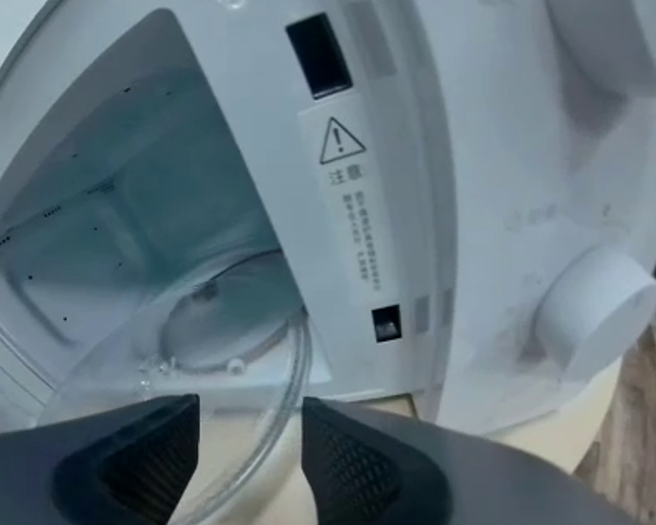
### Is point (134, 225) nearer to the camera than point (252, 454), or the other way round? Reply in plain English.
point (252, 454)

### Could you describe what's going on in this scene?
A white appliance that looks like a microwave stands open on a pale surface, with a warning label on its front frame and round controls beside it. A clear, round-edged glass piece sits at the opening, just beyond the two dark gripper fingers. A bit of wood-look floor shows at the right edge.

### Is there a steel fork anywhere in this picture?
No, there isn't.

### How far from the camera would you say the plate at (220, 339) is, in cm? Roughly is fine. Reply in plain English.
19 cm, roughly.

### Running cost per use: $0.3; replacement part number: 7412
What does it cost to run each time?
$0.3 per use

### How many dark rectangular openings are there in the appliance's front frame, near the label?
There are two.

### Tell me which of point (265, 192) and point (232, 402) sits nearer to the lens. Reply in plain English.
Point (265, 192) is nearer the lens.

